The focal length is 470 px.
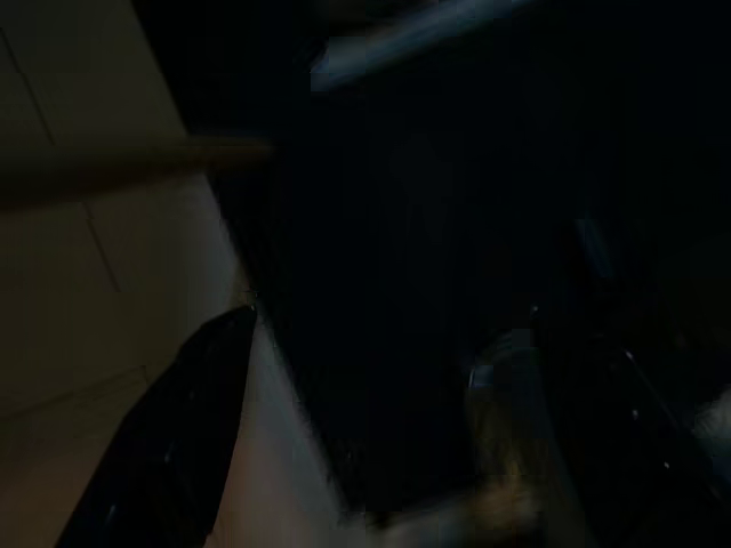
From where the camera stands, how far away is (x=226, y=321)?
0.311 ft

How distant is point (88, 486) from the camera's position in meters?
0.062

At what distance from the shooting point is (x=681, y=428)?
0.220 feet
